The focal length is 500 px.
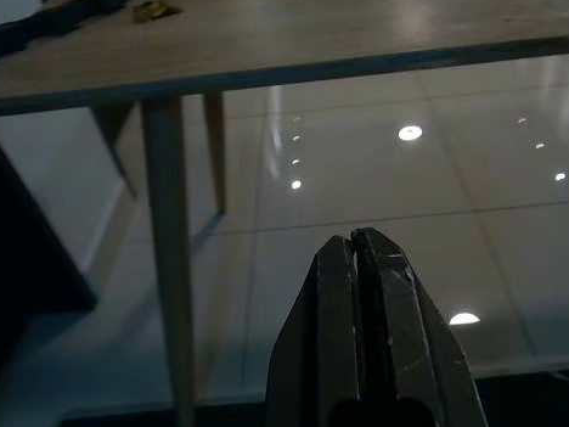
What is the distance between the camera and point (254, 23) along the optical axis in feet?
1.540

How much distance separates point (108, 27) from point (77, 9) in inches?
1.85

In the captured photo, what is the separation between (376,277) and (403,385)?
20mm

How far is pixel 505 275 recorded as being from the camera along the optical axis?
1043 millimetres

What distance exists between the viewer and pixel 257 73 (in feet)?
1.323

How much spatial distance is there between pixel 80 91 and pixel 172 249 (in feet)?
0.880

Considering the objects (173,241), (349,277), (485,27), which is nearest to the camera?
(349,277)

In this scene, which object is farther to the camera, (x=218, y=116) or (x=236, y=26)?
(x=218, y=116)

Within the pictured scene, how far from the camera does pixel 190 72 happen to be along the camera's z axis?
0.411 metres

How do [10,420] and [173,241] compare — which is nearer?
[173,241]

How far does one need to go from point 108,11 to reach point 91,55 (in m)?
0.105

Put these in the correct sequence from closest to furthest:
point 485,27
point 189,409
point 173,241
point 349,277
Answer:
point 349,277, point 485,27, point 173,241, point 189,409

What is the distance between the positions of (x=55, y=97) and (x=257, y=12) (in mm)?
204

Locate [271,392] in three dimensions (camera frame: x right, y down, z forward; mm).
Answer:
(-2, 27, 77)

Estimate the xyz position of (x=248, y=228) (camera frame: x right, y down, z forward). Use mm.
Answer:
(-87, 34, 1243)

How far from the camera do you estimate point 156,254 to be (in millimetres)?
657

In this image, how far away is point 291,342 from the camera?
80 mm

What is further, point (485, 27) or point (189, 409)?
point (189, 409)

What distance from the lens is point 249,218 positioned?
126.6 cm

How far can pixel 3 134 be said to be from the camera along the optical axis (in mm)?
873

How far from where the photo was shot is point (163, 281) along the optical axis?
2.212ft

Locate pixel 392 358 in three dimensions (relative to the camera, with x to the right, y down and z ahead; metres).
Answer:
(0.015, 0.020, 0.070)

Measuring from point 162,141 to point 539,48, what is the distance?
383 millimetres
